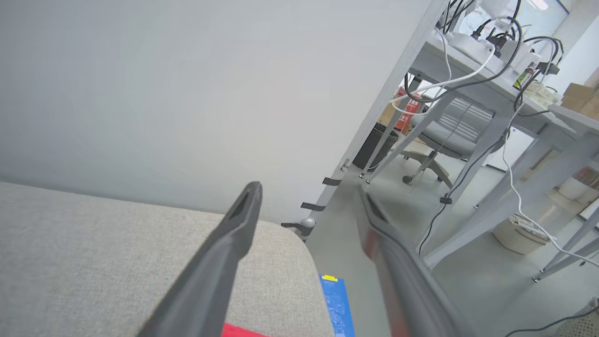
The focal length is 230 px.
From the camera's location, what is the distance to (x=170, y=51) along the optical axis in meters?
0.38

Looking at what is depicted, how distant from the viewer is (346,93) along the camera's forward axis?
46.0 centimetres

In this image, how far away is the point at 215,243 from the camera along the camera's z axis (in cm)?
7.2

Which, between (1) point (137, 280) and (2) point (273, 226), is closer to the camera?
(1) point (137, 280)

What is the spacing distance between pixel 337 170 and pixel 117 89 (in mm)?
471

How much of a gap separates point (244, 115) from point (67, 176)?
0.40 metres

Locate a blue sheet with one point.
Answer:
(335, 304)

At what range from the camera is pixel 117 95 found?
40.2 cm

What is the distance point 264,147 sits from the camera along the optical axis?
1.648 ft

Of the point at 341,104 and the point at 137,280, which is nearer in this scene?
the point at 137,280

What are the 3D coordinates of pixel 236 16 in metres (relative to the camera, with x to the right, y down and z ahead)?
(-0.099, -0.240, 0.363)

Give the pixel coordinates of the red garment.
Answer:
(241,331)

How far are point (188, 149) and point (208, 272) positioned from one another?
18.39 inches

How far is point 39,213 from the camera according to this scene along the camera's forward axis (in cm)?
27.0

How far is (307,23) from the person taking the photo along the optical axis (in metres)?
0.38

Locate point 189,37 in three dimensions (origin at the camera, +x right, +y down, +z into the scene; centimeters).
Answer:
(-17.6, -21.1, 36.9)

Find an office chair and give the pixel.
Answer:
(439, 140)

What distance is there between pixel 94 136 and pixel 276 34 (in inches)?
15.76

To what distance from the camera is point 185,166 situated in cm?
50.0

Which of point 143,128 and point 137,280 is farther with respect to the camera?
point 143,128
